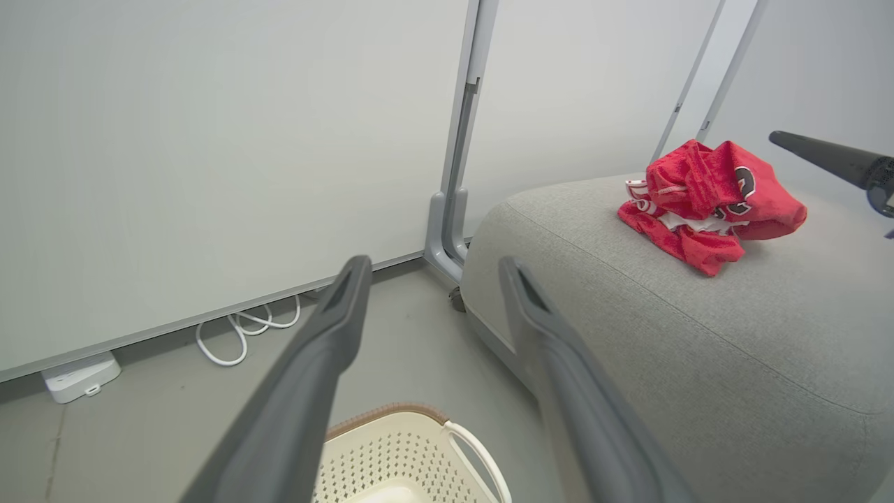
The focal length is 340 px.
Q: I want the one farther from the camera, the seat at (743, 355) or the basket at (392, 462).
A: basket
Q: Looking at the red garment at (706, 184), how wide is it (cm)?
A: 16.4
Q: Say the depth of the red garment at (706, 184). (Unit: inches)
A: 16.1
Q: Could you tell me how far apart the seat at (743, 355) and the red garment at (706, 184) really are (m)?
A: 0.202
